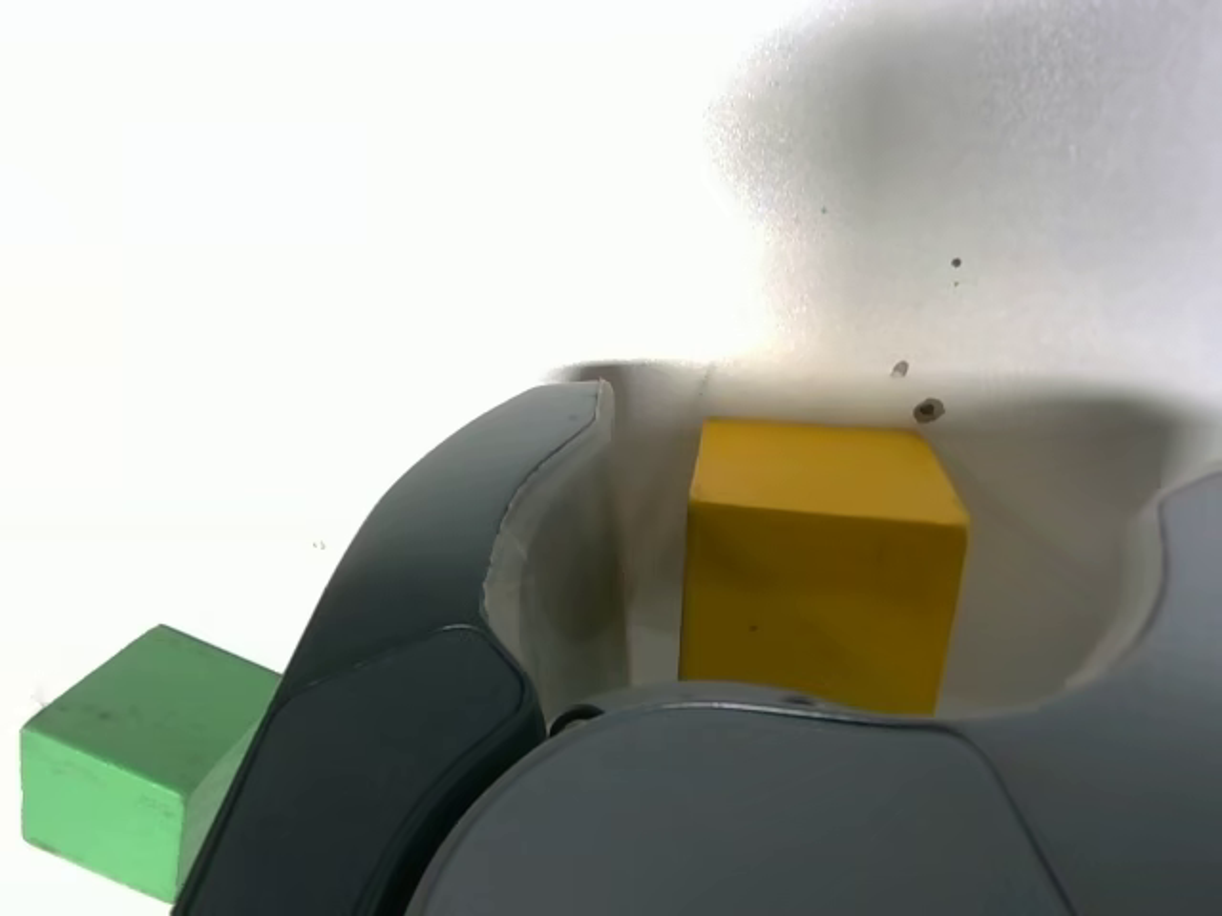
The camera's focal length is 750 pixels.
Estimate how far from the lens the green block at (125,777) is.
The depth is 159 mm.
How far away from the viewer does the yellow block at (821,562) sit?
Close to 110 mm.
